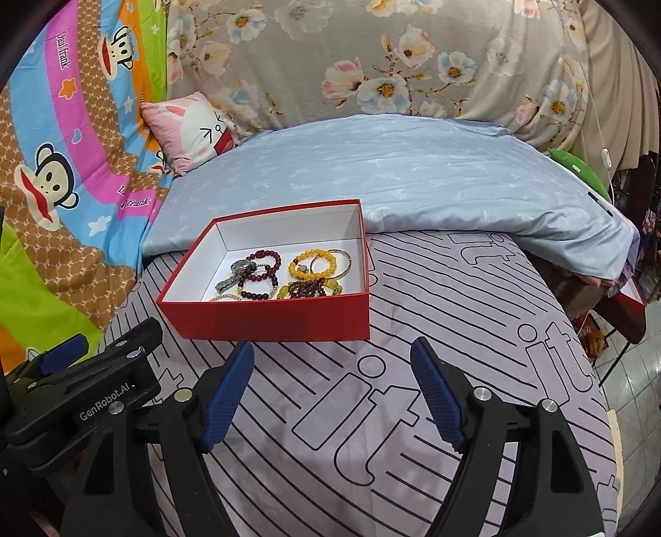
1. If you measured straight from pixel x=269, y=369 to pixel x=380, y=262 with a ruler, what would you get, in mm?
Approximately 192 millimeters.
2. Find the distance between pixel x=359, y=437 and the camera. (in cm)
Approximately 17.7 centimeters.
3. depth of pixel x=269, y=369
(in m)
Approximately 0.235 meters.
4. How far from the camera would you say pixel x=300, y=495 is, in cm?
Approximately 14.3 centimeters.
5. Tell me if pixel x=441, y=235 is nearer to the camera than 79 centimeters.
Yes.
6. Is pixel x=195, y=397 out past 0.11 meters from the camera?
No.
